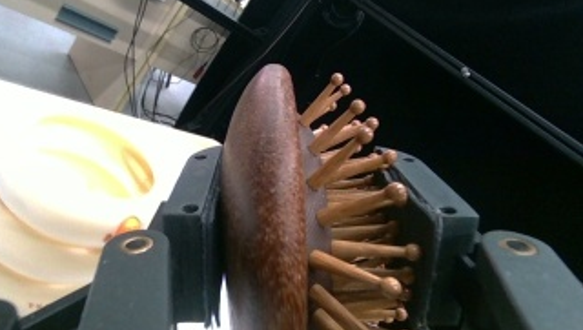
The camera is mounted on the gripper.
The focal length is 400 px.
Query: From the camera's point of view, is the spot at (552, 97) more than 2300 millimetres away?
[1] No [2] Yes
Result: 1
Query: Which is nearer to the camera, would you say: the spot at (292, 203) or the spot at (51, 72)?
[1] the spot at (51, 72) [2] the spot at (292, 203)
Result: 2
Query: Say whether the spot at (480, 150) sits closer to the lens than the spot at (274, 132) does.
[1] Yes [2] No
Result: 2
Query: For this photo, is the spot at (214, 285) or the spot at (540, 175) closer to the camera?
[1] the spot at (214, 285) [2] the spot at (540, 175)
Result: 1
